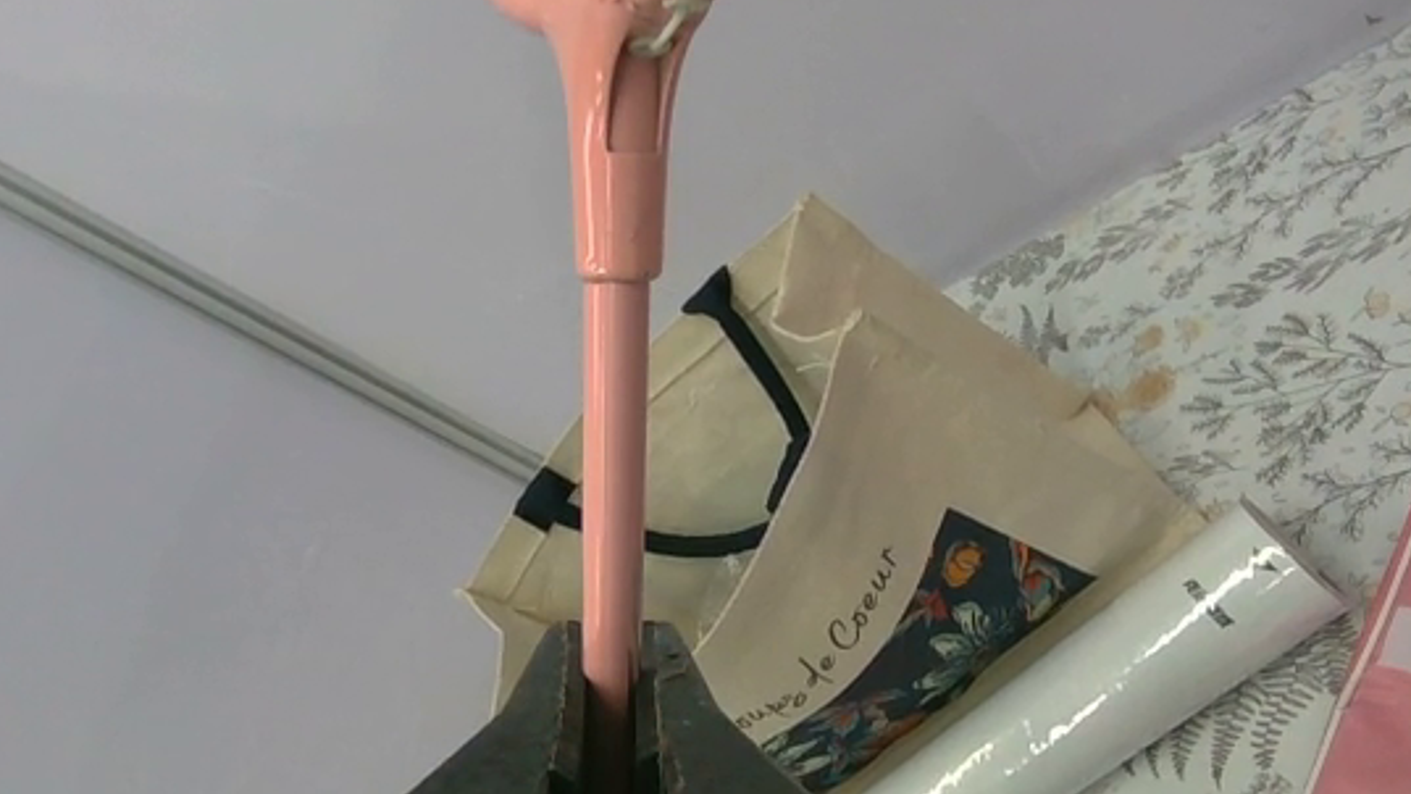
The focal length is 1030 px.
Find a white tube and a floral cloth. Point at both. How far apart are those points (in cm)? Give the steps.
White tube: pixel (1236, 598), depth: about 45.0 cm
Floral cloth: pixel (1254, 301), depth: about 57.9 cm
Difference in the image plane: about 18.1 cm
Depth difference = 57.9 - 45.0 = 12.9 cm
Distance = sqrt(difference in the image plane^2 + depth difference^2) = sqrt(18.1^2 + 12.9^2) = 22.2 cm
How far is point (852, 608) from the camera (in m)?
0.478
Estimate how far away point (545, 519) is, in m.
0.645
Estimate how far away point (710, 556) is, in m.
0.664
